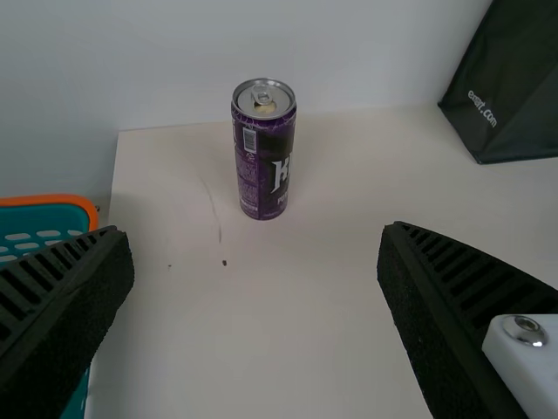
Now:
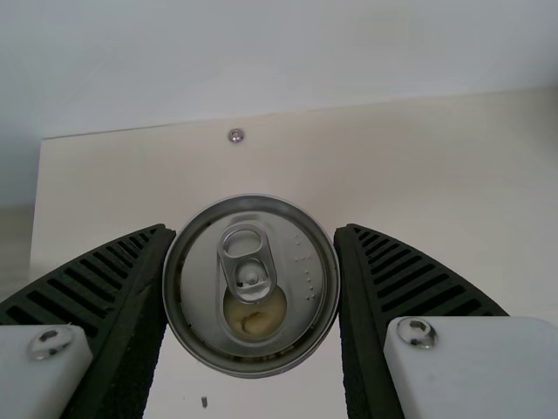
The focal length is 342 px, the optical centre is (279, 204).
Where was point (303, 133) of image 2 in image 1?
hidden
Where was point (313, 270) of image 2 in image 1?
[284, 96]
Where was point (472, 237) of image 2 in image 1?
[388, 172]
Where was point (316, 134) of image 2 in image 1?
hidden
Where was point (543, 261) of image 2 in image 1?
[432, 184]
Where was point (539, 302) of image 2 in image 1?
[430, 203]
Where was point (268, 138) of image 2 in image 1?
hidden
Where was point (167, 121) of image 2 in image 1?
[203, 116]
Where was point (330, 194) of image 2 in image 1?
[301, 152]
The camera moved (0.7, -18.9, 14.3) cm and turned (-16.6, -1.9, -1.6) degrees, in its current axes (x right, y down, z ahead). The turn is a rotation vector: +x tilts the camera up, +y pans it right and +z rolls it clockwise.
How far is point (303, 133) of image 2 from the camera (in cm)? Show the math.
In image 1: hidden, so can't triangulate
Estimated depth ≈ 29.2 cm
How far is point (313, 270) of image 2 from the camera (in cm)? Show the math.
In image 1: (284, 96)
Lens distortion: small
Without the rotation = (284, 96) rotated by (16.6, 1.9, 1.6) degrees = (302, -28)
Disparity in y = -28 - 270 = -298 px
Pixels from centre = -28 - 204 = -232 px
Depth = (focal length * move down - pixels from centre * move ahead) / disparity = (342 * (-18.9) - (-232) * 14.3) / (-298) = (-6463.8 - (-3317.6)) / (-298) = -3146.2 / (-298) = 10.6 cm
